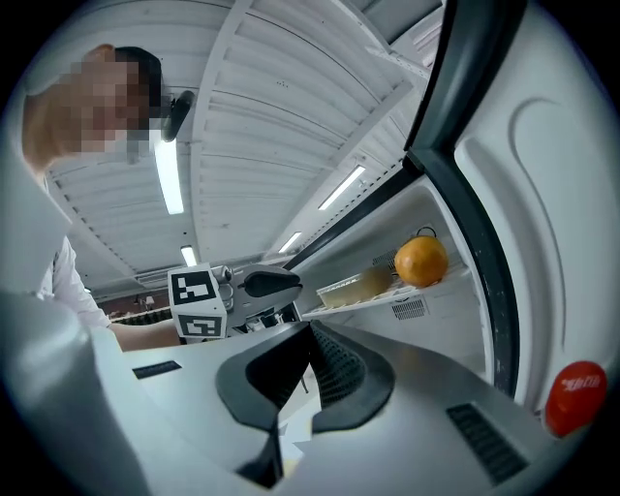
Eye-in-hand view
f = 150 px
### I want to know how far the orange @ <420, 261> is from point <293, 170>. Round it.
Approximately 245cm.

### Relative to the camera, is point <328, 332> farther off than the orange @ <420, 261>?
No.

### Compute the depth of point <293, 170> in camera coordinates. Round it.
Somewhere near 221cm.

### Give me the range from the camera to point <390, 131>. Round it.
Its depth is about 199cm.

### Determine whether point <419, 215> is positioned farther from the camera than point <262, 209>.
No.

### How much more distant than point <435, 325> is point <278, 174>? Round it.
Around 188cm deeper.

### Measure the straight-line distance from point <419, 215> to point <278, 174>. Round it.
My estimate is 229cm.

